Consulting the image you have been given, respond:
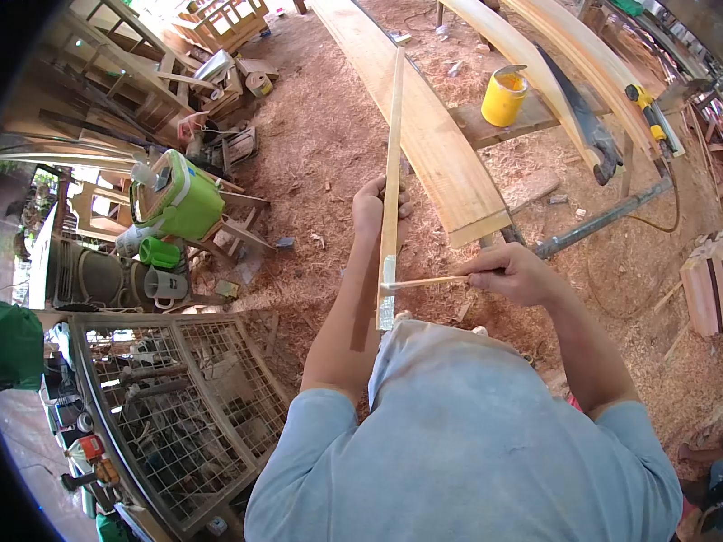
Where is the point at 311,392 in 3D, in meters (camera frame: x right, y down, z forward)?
(-0.070, 0.159, 0.339)

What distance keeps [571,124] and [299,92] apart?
1.762 m

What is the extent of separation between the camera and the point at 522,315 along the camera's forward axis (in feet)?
4.145

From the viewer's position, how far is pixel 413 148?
60.9cm

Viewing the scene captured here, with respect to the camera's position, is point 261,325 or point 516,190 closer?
point 516,190

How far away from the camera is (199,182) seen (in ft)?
3.051

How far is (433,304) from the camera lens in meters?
1.368

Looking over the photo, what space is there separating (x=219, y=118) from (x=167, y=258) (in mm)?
1128

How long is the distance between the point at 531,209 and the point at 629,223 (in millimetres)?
869

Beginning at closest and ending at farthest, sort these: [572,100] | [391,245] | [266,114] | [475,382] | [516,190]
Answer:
[475,382] → [391,245] → [572,100] → [516,190] → [266,114]

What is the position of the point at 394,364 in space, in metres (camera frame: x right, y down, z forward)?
(0.060, 0.177, 0.501)

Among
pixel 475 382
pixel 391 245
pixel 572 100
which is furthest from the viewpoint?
pixel 572 100

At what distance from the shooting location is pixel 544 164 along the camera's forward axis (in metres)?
1.276

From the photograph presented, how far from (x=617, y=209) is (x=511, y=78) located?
51.3 cm

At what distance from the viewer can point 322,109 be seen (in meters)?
1.630

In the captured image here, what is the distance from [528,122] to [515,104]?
0.137 m

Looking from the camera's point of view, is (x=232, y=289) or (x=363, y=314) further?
(x=232, y=289)

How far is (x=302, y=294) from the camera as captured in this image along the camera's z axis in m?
1.489

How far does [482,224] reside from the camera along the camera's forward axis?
56.9 cm

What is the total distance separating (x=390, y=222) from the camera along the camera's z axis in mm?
395

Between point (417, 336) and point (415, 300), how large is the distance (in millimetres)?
855

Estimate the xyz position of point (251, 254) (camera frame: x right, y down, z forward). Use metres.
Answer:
(-0.641, -0.093, 1.528)

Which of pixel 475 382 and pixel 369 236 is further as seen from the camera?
pixel 369 236
